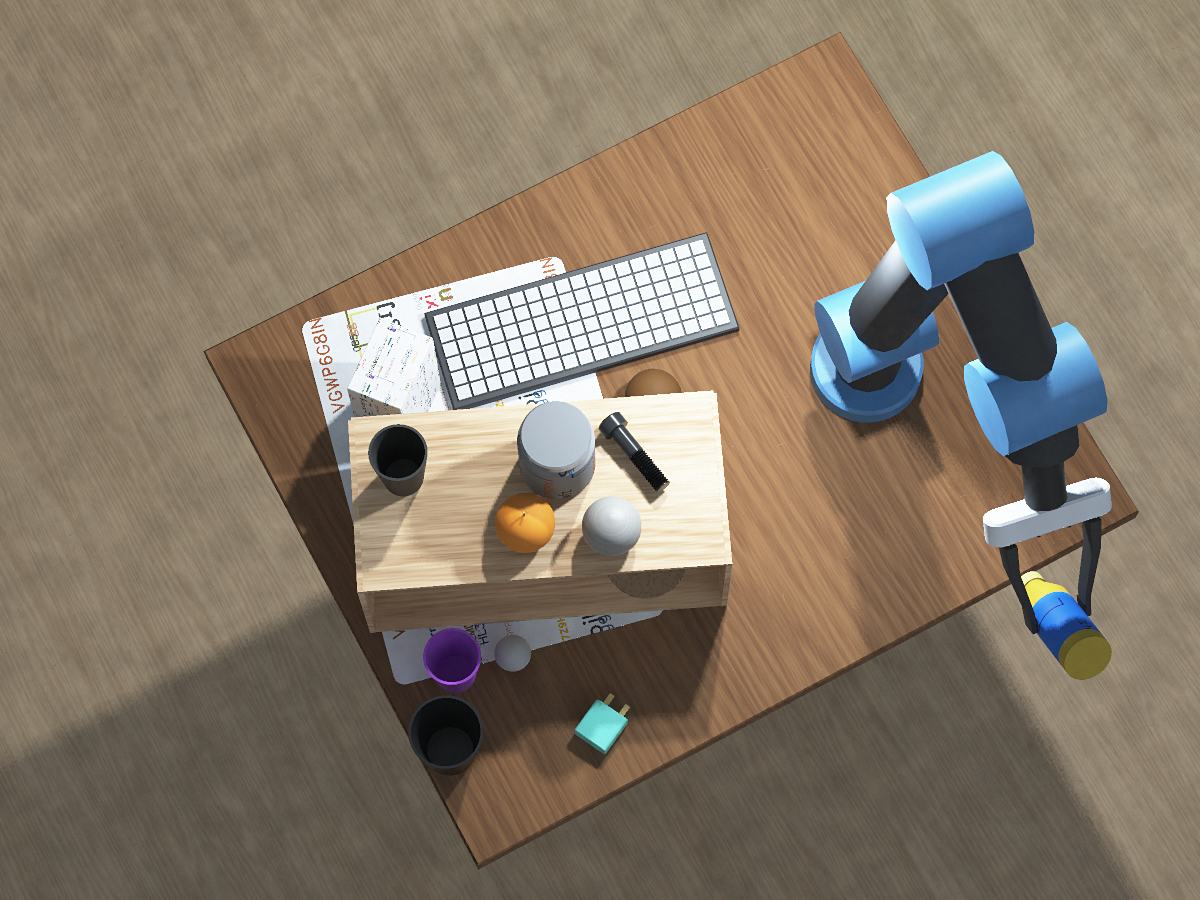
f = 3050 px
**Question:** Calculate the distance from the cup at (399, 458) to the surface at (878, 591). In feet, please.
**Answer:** 1.9

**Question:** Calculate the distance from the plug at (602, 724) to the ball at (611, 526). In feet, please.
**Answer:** 0.9

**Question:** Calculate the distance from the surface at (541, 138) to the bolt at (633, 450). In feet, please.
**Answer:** 4.7

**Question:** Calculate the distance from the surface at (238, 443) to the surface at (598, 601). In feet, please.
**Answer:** 3.9

